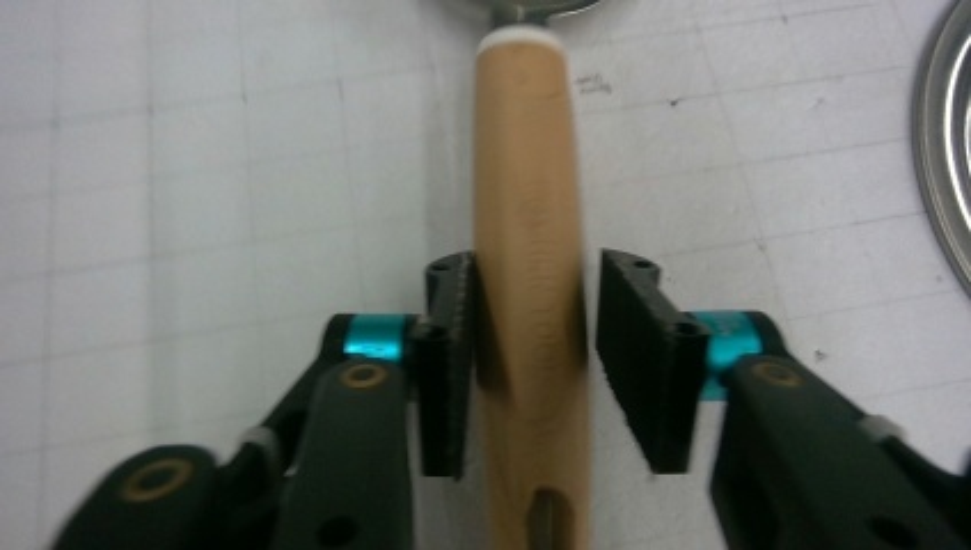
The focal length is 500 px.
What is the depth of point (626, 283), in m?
0.080
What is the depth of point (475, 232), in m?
0.097
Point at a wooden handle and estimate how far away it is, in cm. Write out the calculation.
Position in the image: (527, 205)
Endpoints: (484, 290), (580, 287)
Size in pixels = sqrt((580 - 484)^2 + (290 - 287)^2) = 96 px
Physical size: about 1.7 cm
Depth = focal length * physical size / size in pixels = 500 * 1.7 / 96 = 8.9 cm
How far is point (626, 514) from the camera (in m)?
0.103
